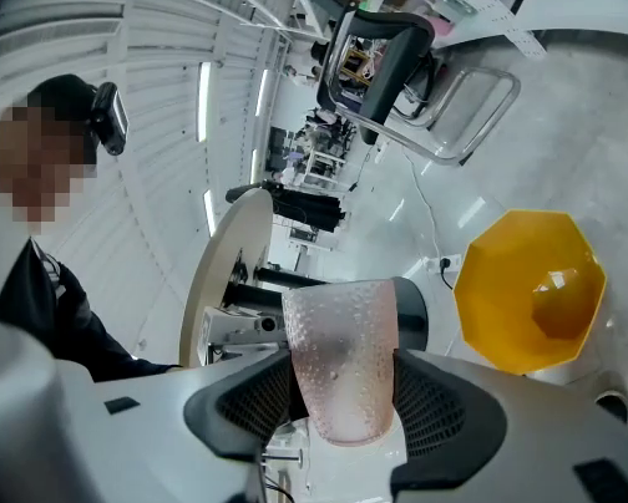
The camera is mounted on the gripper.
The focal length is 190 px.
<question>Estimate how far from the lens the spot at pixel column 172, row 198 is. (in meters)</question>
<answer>approx. 3.038 meters</answer>
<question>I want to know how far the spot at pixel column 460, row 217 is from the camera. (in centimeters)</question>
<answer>approx. 59.3 centimeters</answer>
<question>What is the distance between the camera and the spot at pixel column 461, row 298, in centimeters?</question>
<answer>approx. 25.5 centimeters</answer>
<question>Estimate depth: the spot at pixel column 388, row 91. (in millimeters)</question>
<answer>approx. 486 millimeters</answer>
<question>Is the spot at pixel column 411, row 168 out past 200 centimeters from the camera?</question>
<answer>no</answer>
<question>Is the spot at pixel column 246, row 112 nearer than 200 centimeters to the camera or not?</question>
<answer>no</answer>
